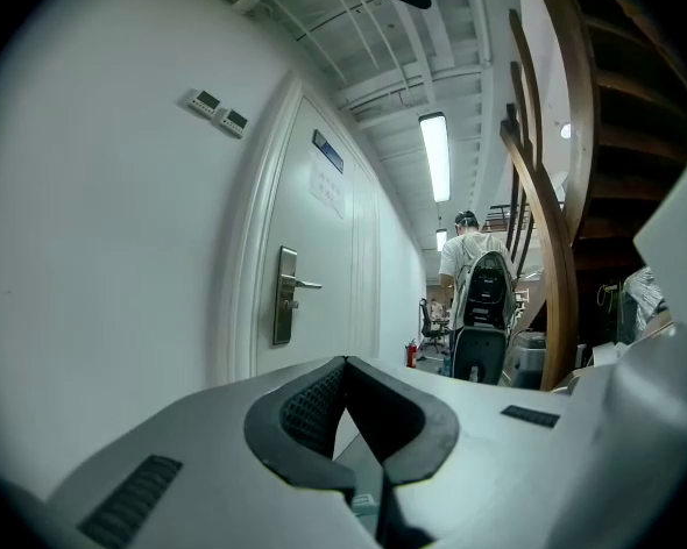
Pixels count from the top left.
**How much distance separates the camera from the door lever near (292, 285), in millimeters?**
669 mm, roughly.

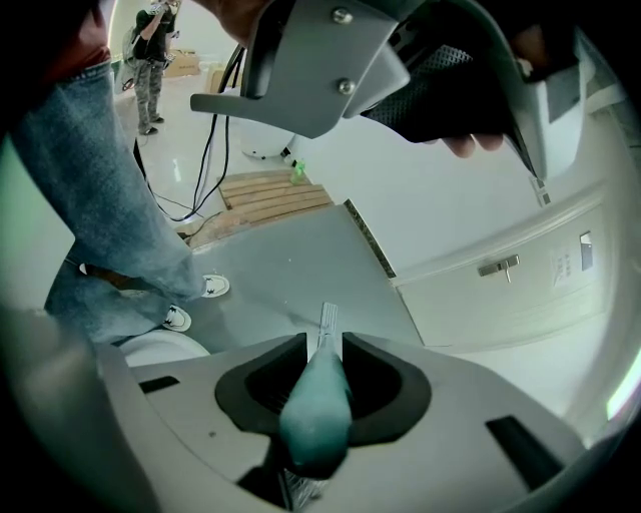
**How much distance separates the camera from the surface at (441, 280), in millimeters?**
1259 mm, roughly.

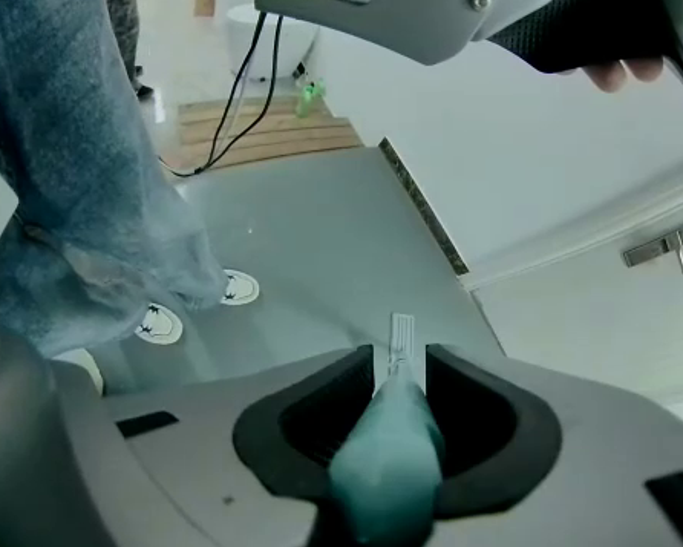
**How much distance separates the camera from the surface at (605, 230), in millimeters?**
555 mm, roughly.

